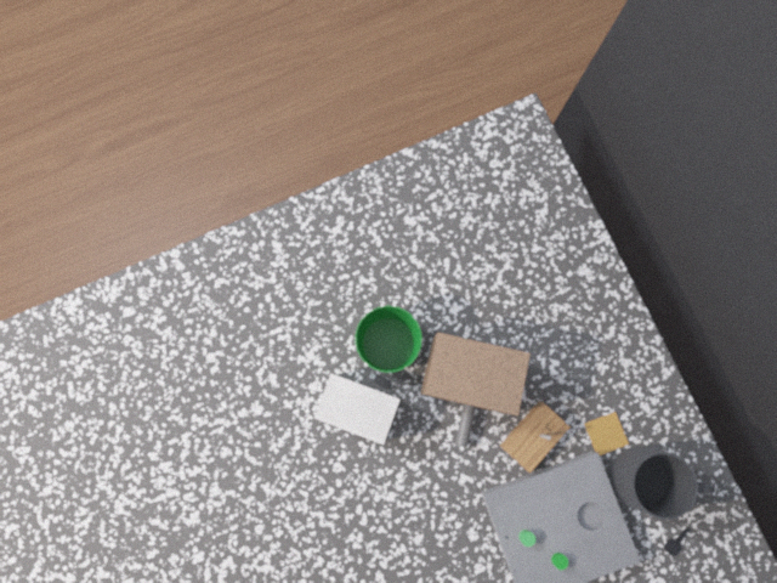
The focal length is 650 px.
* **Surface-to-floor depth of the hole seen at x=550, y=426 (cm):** 0.4 centimetres
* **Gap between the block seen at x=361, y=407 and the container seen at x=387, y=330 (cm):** 2.5 centimetres
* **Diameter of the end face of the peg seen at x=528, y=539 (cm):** 1.8 centimetres
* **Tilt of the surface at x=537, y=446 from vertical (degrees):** 90 deg
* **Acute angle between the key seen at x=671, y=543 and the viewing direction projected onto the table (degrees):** 45 deg
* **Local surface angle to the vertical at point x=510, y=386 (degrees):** 90 deg
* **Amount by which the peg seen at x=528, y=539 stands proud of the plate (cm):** 1.6 centimetres
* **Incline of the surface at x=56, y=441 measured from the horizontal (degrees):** 0 deg
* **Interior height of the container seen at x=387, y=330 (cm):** 8.3 centimetres
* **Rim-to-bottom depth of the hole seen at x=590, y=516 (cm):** 1.0 centimetres
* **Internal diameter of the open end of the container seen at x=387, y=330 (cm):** 8.3 centimetres
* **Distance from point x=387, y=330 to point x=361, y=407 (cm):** 13.3 centimetres
